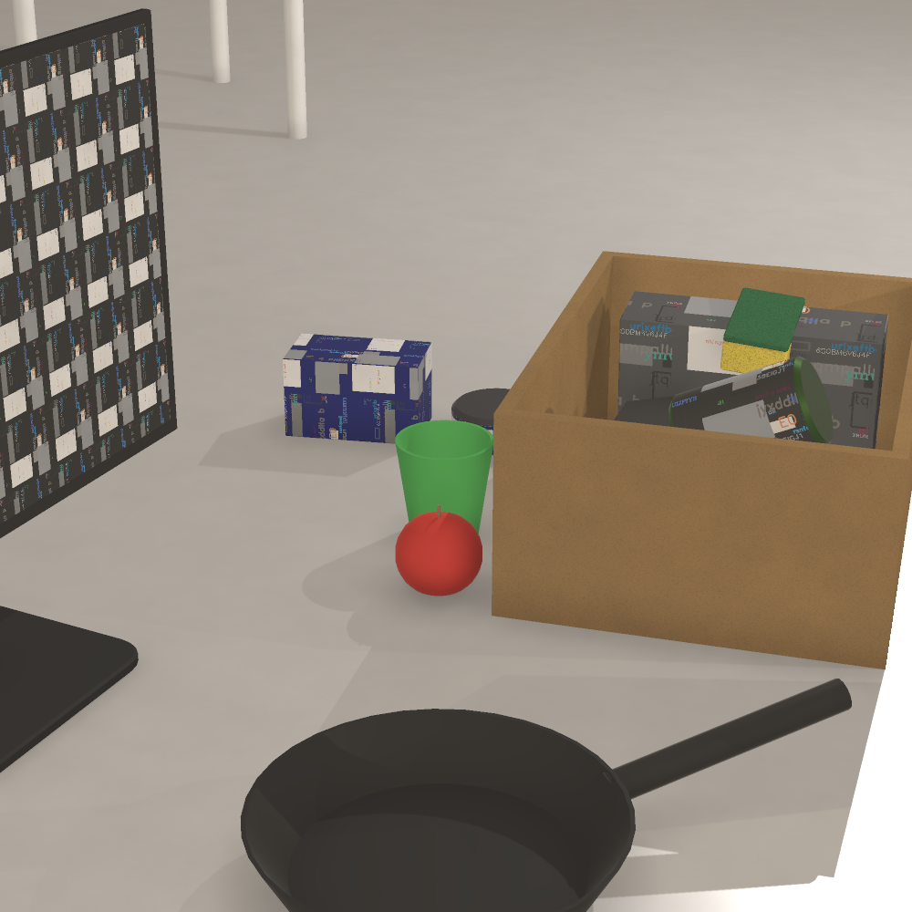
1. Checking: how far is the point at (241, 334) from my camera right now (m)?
Approx. 2.05 m
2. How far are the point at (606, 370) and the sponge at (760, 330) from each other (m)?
Approx. 0.20 m
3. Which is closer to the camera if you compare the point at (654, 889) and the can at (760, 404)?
The point at (654, 889)
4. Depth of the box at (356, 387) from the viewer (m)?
Approx. 1.77 m
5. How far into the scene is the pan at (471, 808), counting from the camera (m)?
Approx. 1.24 m
